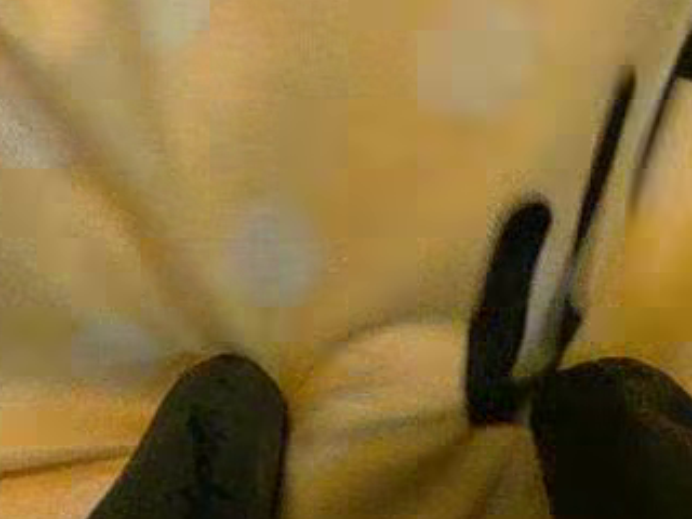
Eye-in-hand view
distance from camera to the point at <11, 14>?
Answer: 0.073 metres.
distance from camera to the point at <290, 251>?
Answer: 0.085 metres.
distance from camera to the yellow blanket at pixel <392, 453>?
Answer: 0.091 metres.
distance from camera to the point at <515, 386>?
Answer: 0.093 metres.
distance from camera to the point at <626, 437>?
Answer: 0.082 metres.
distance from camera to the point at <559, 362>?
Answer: 0.094 metres.
